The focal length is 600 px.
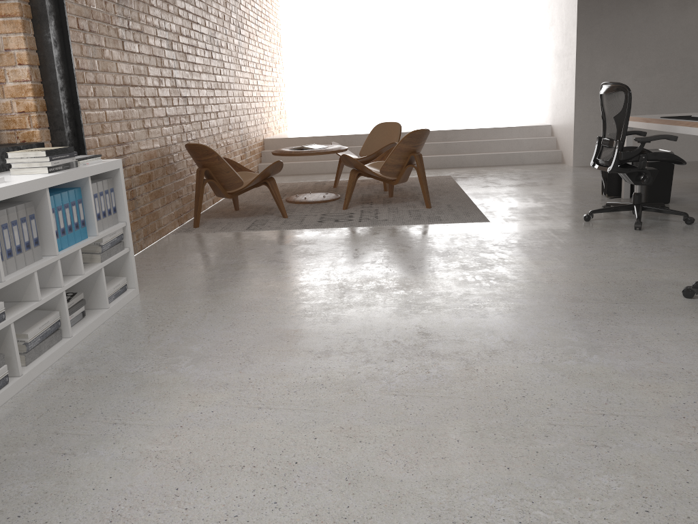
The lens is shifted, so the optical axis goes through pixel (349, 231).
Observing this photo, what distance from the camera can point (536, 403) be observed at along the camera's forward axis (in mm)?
2095

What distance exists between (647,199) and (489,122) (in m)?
5.71

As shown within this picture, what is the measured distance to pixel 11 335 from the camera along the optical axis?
2.38 metres

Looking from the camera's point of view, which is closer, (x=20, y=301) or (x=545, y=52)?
(x=20, y=301)

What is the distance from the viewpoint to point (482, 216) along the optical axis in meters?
5.25

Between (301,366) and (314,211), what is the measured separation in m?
3.48

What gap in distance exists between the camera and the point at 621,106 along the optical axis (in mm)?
4474

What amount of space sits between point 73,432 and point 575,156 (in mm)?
7519

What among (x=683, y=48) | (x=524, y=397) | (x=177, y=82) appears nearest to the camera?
(x=524, y=397)

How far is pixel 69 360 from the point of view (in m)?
2.67

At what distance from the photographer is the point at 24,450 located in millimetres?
1971

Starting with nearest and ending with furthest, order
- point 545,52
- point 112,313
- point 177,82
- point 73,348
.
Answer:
point 73,348 < point 112,313 < point 177,82 < point 545,52

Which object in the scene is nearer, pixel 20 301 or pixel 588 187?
pixel 20 301

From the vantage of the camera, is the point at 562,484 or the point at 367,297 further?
the point at 367,297

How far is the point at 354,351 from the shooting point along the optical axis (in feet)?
8.57

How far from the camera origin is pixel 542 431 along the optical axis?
1.92 meters

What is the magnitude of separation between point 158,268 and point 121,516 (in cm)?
264

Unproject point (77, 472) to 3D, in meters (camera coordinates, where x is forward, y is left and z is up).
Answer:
(1.84, 0.83, -0.73)

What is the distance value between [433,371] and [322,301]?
1.03 metres

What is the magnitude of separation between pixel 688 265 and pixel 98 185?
339cm

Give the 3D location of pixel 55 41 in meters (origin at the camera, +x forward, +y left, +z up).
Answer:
(3.42, 1.66, 1.07)

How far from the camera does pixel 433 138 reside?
9.35 metres

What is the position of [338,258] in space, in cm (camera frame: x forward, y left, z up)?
(414, 7, -18)
